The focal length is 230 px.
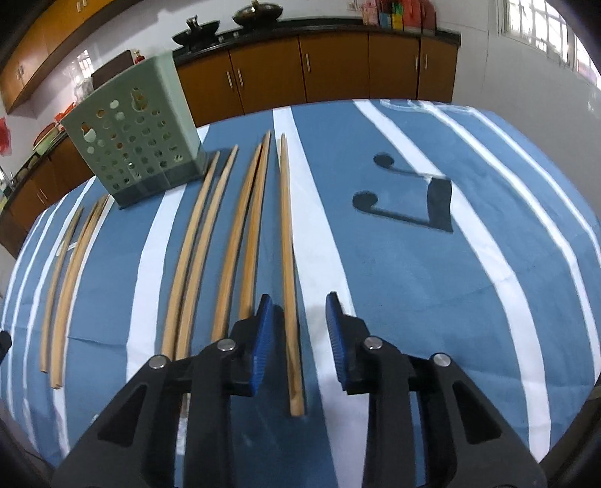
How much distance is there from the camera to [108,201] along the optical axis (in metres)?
0.244

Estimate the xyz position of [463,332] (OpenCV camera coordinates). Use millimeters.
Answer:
(99, 52, 106)

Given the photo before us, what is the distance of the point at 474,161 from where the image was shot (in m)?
0.206

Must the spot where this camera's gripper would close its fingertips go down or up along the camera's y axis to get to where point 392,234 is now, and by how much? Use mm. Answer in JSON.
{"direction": "up", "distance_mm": 44}

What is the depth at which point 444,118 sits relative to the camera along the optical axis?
282 mm

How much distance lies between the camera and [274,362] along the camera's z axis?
0.374 feet

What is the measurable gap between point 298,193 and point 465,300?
15.2cm

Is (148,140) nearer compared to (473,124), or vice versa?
(148,140)

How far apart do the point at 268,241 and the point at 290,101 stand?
4.356 ft

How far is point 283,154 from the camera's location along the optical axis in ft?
0.736

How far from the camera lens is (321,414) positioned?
0.310 feet

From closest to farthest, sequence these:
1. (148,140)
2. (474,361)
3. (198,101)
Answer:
1. (474,361)
2. (148,140)
3. (198,101)

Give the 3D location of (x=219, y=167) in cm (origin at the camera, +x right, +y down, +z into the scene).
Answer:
(-8.8, -8.6, 23.4)

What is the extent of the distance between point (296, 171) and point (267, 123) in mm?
136

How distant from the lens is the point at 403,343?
0.363 feet

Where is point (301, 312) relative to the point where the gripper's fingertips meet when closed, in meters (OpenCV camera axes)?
(0.000, 0.002, 0.001)

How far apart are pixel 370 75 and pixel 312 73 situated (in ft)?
1.224

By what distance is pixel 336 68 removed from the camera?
1051 mm

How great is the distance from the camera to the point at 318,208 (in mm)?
178

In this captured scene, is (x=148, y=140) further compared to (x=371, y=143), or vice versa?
(x=371, y=143)

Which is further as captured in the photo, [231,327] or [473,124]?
[473,124]

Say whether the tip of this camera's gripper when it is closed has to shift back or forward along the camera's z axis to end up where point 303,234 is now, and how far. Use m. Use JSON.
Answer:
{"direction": "forward", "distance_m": 0.035}

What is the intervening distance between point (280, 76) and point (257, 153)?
1.178 meters

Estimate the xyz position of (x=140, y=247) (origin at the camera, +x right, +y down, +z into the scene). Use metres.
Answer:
(-0.148, 0.002, 0.178)

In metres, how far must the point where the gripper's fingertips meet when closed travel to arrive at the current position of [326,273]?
0.028

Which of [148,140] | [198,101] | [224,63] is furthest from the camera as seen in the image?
[198,101]

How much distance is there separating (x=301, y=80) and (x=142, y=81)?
1.263m
